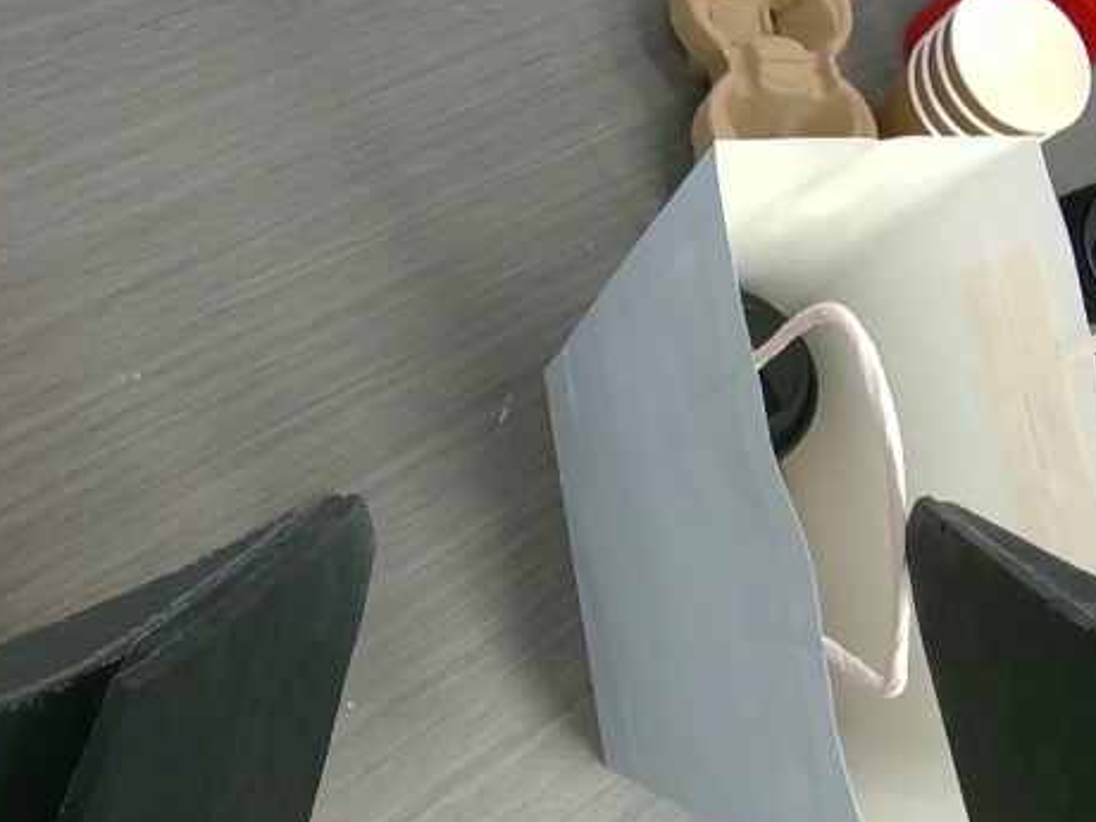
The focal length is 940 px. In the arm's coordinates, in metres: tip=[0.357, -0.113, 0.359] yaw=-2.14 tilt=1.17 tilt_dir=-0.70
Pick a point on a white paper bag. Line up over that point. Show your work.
White paper bag: at (720, 561)
Spot straight below the gripper: (441, 613)
Offset right in the image ≈ 0.067 m
Offset up in the image ≈ 0.008 m
Image right, in the arm's axes = (cos(yaw), sin(yaw)) = (cos(-2.14), sin(-2.14)) = (-0.539, -0.842)
Image up, in the arm's axes = (-sin(yaw), cos(yaw)) = (0.842, -0.539)
Move = offset right × image right + offset up × image up = 0.067 × (-0.539, -0.842) + 0.008 × (0.842, -0.539) = (-0.029, -0.061) m
New position = tip + move = (0.357, -0.113) + (-0.029, -0.061) = (0.328, -0.174) m
Distance to move = √((-0.029)² + (-0.061)²) = 0.068 m
Lined up already (within 0.02 m)? 0.068 ≥ 0.02, so no
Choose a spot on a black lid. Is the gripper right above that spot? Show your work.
Black lid: at (789, 380)
Spot straight below the gripper: (441, 613)
Offset right in the image ≈ 0.131 m
Offset up in the image ≈ 0.096 m
Image right, in the arm's axes = (cos(yaw), sin(yaw)) = (cos(-2.14), sin(-2.14)) = (-0.539, -0.842)
Image up, in the arm's axes = (-sin(yaw), cos(yaw)) = (0.842, -0.539)
Move = offset right × image right + offset up × image up = 0.131 × (-0.539, -0.842) + 0.096 × (0.842, -0.539) = (0.010, -0.162) m
New position = tip + move = (0.357, -0.113) + (0.010, -0.162) = (0.367, -0.275) m
Distance to move = √(0.010² + (-0.162)²) = 0.162 m
Lined up (within 0.02 m)? 0.162 ≥ 0.02, so no
